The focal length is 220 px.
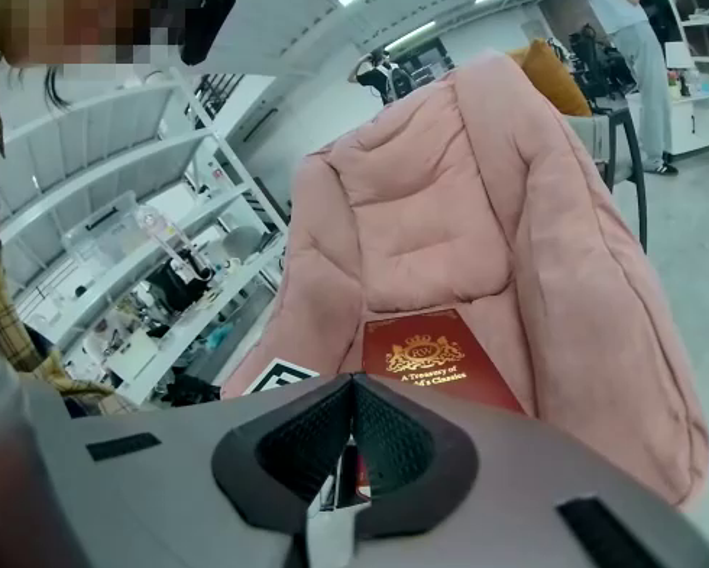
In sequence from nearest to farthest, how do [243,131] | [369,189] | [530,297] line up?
[530,297]
[369,189]
[243,131]

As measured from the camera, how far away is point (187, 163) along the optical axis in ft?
3.820

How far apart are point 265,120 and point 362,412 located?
569.9 cm

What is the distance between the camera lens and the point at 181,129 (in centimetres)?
116.1

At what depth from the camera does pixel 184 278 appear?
1.805 m

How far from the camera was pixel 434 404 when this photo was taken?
0.263 ft

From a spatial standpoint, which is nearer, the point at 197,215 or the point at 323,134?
the point at 197,215

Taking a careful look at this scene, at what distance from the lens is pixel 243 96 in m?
2.861

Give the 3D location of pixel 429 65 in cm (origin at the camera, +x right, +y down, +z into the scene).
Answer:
(171.3, -488.6, 344.1)

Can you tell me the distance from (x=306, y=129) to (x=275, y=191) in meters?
1.829

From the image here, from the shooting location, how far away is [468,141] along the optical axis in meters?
0.381

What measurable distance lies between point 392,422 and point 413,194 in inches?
20.04

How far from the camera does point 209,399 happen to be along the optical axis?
972 millimetres

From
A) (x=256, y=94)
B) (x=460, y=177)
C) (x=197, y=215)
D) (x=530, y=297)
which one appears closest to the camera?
(x=530, y=297)

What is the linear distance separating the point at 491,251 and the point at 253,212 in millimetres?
1684

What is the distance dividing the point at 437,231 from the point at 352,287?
24.8 cm

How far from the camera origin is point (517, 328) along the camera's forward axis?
0.309m

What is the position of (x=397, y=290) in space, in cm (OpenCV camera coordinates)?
(10.2, 1.6, 51.9)

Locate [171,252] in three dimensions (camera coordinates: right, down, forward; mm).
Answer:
(-798, -121, 782)

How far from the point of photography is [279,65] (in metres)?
2.426

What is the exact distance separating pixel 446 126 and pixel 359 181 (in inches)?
9.85

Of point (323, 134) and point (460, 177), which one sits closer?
point (460, 177)

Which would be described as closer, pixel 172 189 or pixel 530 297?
pixel 530 297
